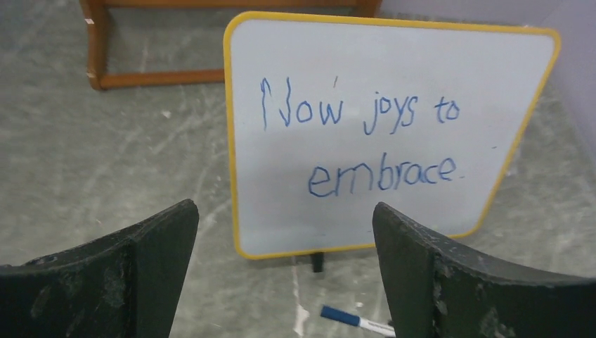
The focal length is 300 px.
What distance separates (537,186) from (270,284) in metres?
0.502

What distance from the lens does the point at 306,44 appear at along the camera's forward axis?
0.267 meters

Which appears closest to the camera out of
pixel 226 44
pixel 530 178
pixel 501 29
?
pixel 226 44

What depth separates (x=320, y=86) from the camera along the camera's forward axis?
11.37 inches

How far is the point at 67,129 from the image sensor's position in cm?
43.4

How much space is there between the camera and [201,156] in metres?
0.453

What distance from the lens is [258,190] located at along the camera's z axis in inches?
13.14

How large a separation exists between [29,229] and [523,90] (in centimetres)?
61.2

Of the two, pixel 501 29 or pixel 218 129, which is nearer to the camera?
pixel 501 29

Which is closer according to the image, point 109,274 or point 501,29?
point 109,274

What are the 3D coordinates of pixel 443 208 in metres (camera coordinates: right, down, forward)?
(0.197, 0.051, 0.406)

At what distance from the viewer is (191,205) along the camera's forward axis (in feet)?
0.444

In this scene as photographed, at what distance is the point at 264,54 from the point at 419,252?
0.225 m

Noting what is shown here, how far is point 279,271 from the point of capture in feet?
1.333

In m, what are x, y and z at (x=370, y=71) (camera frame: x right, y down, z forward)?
(0.071, -0.096, 0.291)

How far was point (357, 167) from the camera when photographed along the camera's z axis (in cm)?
34.4

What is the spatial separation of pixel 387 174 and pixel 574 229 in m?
0.412

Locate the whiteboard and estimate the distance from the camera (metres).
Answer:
(422,49), 0.290 metres
